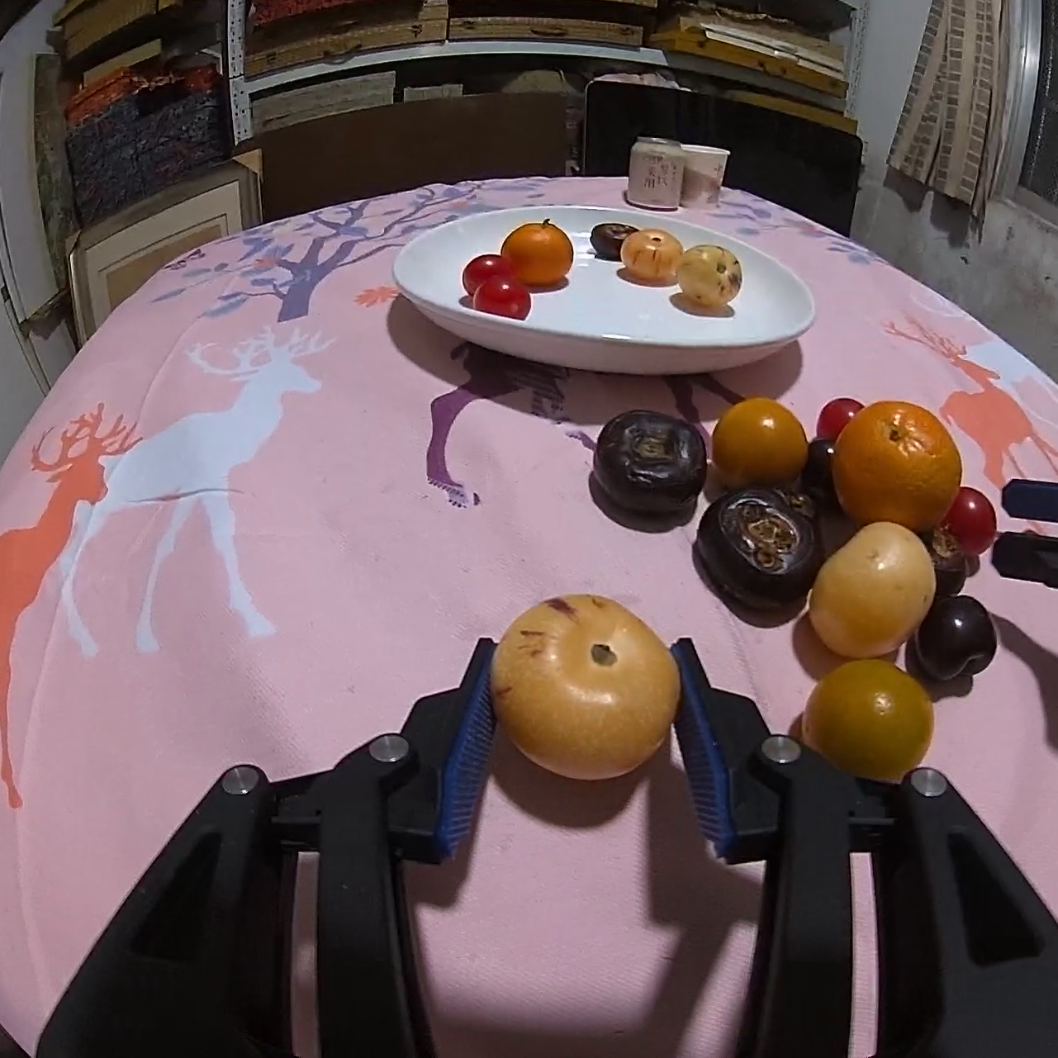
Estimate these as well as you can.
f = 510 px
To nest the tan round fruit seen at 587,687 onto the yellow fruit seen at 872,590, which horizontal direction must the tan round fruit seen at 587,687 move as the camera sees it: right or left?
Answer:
Right
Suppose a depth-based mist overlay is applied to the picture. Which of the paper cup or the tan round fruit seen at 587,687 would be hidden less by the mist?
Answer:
The tan round fruit
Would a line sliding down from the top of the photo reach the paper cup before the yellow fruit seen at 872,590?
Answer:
Yes
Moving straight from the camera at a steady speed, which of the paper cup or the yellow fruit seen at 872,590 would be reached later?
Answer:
The paper cup
